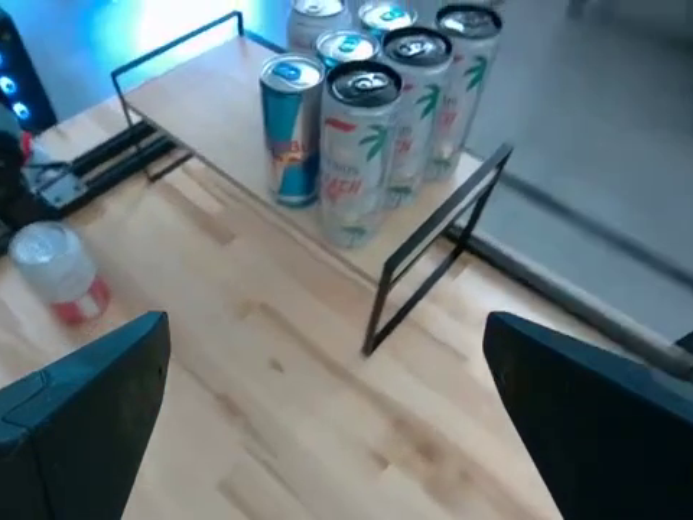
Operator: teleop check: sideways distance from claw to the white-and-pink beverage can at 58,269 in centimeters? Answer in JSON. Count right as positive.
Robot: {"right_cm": -24.9}
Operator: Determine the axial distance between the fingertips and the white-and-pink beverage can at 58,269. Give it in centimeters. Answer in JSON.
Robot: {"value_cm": 34.2}
